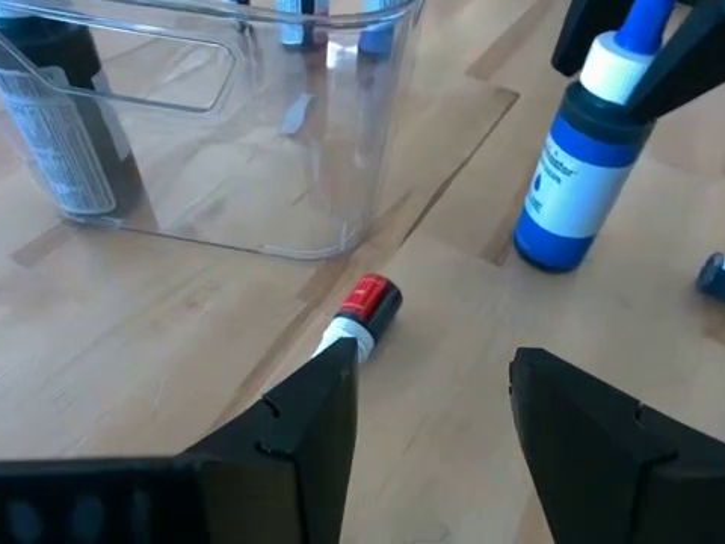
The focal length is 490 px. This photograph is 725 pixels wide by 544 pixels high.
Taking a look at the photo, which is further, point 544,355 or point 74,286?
point 74,286

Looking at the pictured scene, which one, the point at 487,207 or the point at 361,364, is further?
the point at 487,207

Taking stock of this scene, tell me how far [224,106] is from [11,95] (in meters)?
0.080

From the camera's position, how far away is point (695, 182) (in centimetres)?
26.9

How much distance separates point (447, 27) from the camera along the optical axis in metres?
0.382

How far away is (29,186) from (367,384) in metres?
0.185

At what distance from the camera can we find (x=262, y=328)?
191 millimetres

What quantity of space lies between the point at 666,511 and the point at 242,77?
0.147 meters

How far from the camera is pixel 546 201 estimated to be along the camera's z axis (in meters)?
0.196

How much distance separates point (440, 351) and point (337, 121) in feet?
0.303

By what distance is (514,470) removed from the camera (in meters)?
0.159

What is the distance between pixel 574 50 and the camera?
182 mm

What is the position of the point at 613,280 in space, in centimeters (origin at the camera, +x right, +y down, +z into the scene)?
(11.5, 0.4, 21.6)

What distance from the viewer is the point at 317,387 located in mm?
78

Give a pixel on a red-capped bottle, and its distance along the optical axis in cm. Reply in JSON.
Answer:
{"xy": [366, 307], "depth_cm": 17.8}

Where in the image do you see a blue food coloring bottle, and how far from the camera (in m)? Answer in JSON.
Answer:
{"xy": [571, 180], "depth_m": 0.182}

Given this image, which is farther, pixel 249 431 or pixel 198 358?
pixel 198 358

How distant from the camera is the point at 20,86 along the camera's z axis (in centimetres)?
17.3

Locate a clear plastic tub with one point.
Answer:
[286, 180]

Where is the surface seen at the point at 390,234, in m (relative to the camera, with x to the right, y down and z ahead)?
(0.013, -0.017, 0.228)
